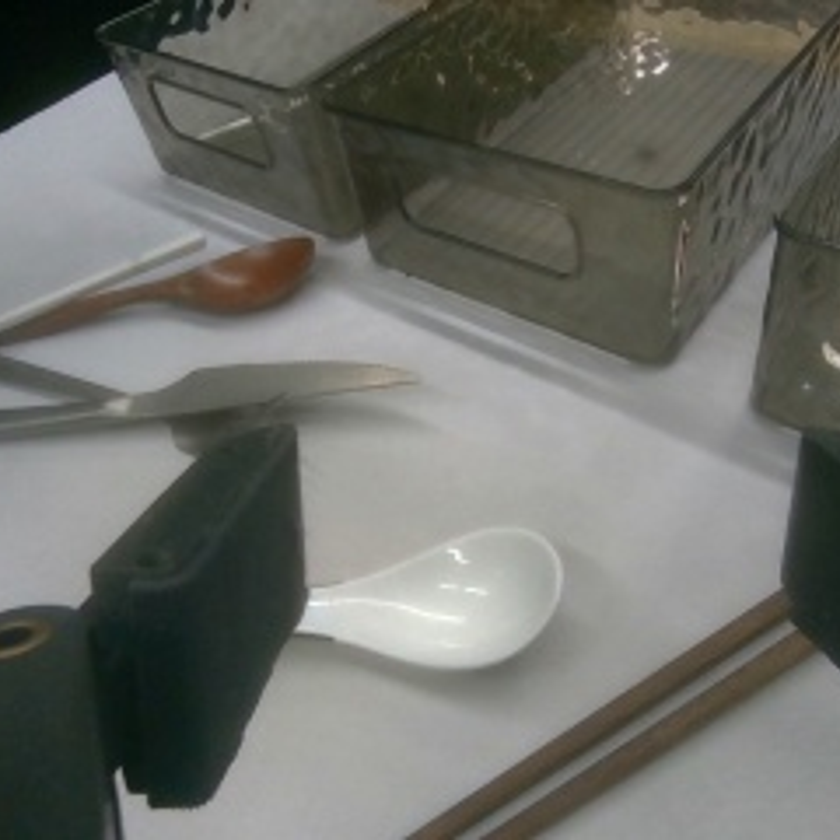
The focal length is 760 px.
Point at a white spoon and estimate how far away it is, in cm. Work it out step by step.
Pixel: (453, 607)
Opposite edges: (355, 643), (563, 569)
Apparent size = √((563 − 355)² + (643 − 569)²) = 221 px
Real size ≈ 6.6 cm
Distance = focal length × real size ÷ apparent size = 760 × 6.6 ÷ 221 = 22.7 cm
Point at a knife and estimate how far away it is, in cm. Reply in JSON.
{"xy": [243, 386], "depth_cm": 28.9}
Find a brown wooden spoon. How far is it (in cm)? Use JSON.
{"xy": [250, 278], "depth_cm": 32.8}
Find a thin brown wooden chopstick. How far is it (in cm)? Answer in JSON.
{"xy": [768, 614], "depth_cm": 21.4}
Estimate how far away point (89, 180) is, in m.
0.437
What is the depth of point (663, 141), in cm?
38.1
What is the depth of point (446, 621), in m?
0.230
